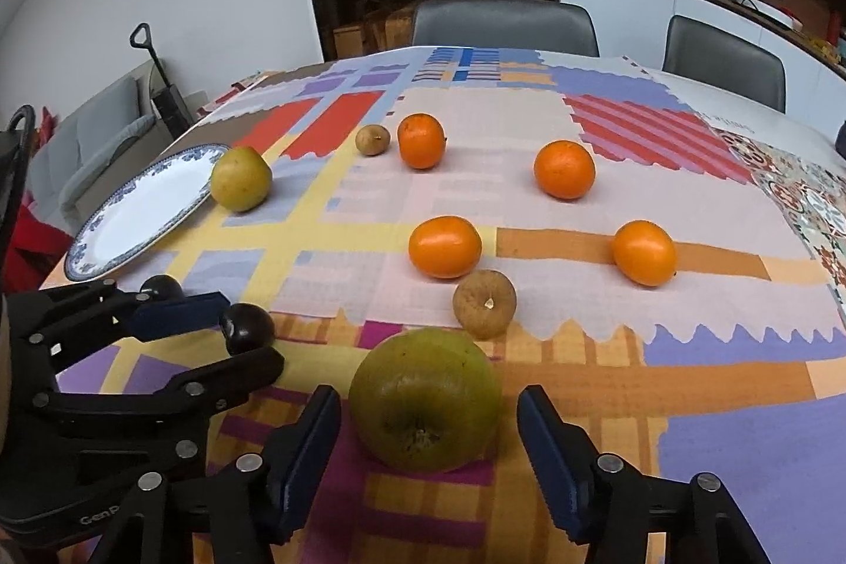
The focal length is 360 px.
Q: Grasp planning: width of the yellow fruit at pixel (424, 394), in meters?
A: 0.045m
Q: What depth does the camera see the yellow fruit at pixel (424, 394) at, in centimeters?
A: 9.6cm
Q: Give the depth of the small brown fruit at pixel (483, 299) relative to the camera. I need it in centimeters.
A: 14.3cm
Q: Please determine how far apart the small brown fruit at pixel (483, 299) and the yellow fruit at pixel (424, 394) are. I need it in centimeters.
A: 5.8cm
